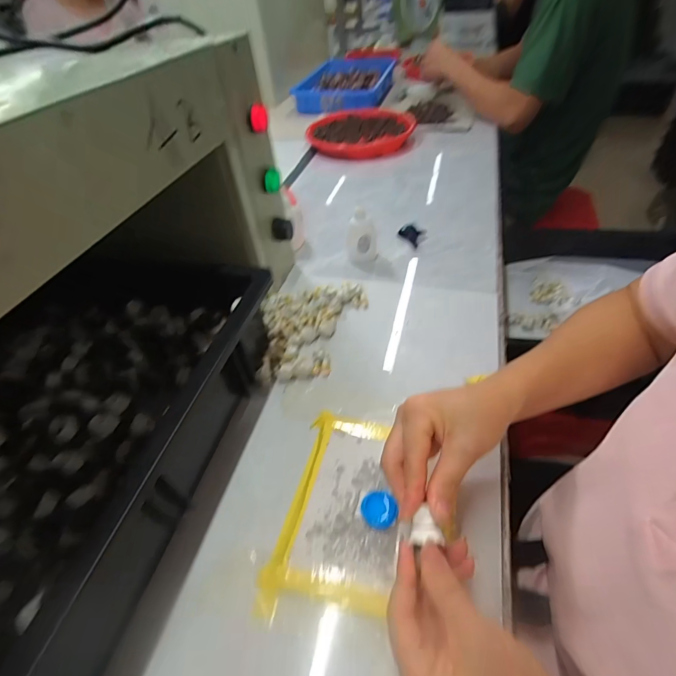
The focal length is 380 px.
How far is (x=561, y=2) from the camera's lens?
728 mm

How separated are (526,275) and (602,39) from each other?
1.637 feet

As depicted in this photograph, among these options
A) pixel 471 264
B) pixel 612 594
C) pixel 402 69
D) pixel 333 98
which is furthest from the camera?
pixel 402 69

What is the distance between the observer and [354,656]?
25.1cm

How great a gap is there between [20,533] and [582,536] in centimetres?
41.2

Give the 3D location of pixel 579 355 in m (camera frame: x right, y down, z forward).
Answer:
(0.204, 0.014, 0.312)

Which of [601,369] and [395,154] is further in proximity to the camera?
[395,154]

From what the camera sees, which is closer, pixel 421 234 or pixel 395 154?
pixel 421 234

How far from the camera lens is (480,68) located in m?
1.155

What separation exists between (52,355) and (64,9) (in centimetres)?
154.3

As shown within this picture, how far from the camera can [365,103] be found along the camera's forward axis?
3.515 feet

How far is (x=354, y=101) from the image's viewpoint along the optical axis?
3.523 ft

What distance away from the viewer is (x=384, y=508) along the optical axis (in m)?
0.305

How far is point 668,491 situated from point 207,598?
306mm

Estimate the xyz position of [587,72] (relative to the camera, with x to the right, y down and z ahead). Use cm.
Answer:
(53.1, -56.6, 78.4)

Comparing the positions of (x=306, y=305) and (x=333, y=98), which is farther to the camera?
(x=333, y=98)

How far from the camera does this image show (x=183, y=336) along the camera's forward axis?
1.370 feet

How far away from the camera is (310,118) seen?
113.9 centimetres

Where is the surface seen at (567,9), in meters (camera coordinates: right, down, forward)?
(0.433, -0.617, 0.693)

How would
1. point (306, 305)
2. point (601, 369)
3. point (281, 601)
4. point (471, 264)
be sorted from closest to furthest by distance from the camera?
point (281, 601)
point (601, 369)
point (306, 305)
point (471, 264)

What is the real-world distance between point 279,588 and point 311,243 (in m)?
0.480

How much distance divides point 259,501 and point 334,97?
1122 millimetres

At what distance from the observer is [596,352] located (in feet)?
1.033
